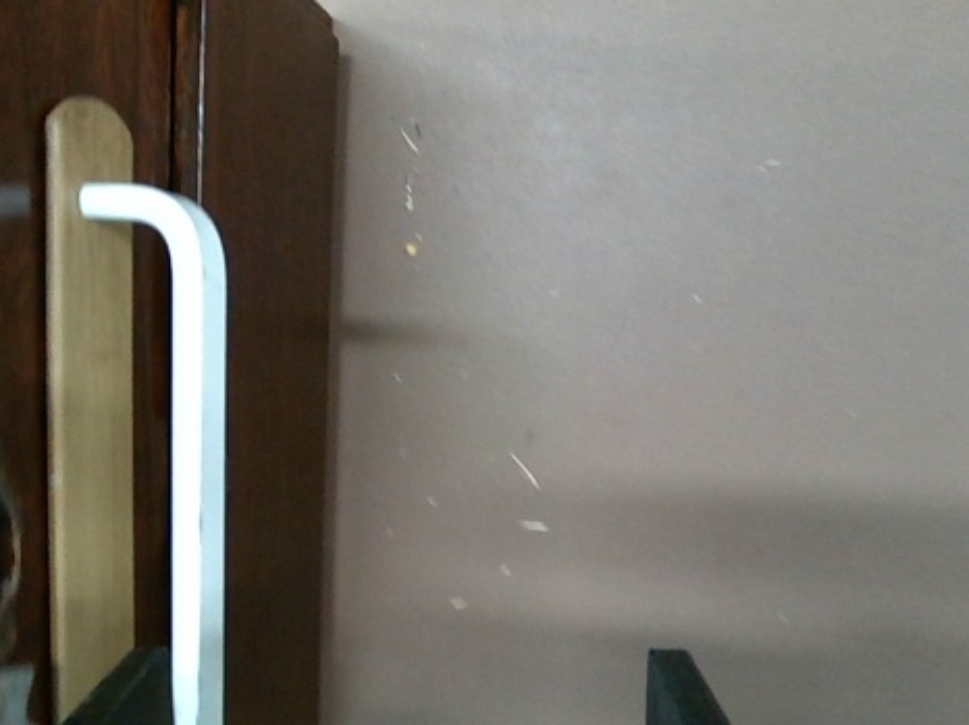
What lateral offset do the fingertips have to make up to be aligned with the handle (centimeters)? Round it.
Left by 5 centimeters
